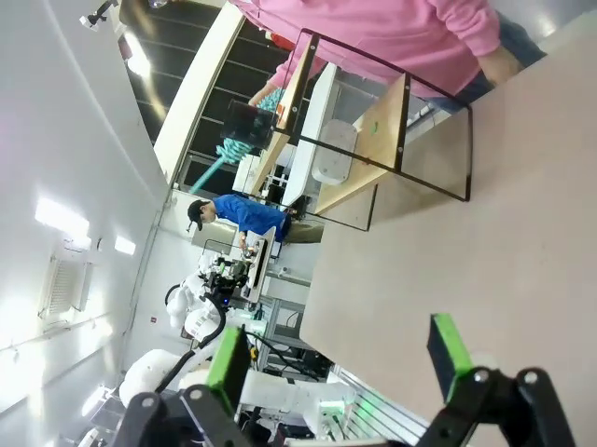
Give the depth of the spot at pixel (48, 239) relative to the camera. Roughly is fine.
around 233 cm
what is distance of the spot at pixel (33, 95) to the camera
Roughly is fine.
around 150 cm
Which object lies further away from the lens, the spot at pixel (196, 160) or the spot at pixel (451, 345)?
the spot at pixel (196, 160)
